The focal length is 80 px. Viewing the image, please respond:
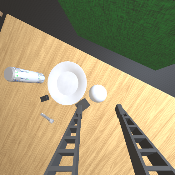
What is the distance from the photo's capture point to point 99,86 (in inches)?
10.15

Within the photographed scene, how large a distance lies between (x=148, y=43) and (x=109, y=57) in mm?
458

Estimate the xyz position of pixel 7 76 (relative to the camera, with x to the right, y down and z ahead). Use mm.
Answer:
(-276, -36, 261)

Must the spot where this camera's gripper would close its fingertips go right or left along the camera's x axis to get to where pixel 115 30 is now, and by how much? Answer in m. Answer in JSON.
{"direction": "right", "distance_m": 0.207}

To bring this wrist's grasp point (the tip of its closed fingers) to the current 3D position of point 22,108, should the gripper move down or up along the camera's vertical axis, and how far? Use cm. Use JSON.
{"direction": "down", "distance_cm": 8.0}

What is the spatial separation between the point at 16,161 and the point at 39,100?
0.396 meters

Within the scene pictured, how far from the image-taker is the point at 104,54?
1001 mm

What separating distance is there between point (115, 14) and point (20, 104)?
808 mm

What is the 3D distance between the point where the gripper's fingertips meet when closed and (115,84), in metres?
0.185

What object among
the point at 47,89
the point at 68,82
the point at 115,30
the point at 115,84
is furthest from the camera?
the point at 115,30

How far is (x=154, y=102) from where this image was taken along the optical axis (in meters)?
0.262

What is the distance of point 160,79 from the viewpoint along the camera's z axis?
842 millimetres

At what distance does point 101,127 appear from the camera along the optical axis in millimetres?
310

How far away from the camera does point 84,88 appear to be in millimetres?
312

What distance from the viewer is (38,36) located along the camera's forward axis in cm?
39.5

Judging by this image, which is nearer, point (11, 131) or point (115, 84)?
point (115, 84)

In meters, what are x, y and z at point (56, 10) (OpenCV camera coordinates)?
(-0.481, -1.216, 1.191)

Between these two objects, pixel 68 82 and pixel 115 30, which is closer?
pixel 68 82

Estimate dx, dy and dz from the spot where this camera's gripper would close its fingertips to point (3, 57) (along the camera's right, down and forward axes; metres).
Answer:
(-0.541, -0.223, 0.324)

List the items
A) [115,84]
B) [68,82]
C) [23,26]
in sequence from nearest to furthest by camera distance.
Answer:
1. [115,84]
2. [68,82]
3. [23,26]

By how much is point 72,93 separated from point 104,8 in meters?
0.593

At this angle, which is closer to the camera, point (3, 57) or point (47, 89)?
point (47, 89)

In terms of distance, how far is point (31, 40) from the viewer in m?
0.407

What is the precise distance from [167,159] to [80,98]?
1.193 ft

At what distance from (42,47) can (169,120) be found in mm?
611

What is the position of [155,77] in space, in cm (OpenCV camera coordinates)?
(76.5, -10.8, 85.4)

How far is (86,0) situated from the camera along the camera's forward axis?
50.9 cm
